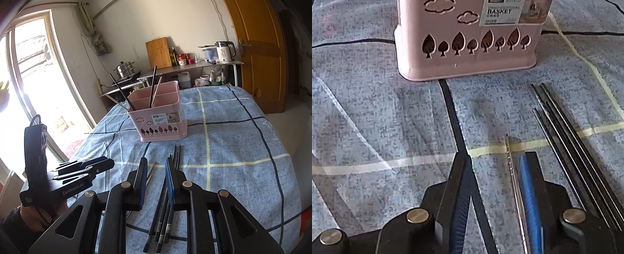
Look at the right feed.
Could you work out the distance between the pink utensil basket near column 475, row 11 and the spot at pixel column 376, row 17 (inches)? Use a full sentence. From the pink utensil basket near column 475, row 11 to the spot at pixel column 376, row 17 it is 6 inches.
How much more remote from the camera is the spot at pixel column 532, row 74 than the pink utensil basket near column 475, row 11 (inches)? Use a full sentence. Taking the pink utensil basket near column 475, row 11 as the reference, the spot at pixel column 532, row 74 is farther away by 2 inches.
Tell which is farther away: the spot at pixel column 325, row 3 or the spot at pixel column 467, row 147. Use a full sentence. Between the spot at pixel column 467, row 147 and the spot at pixel column 325, row 3, the one that lies farther from the camera is the spot at pixel column 325, row 3.
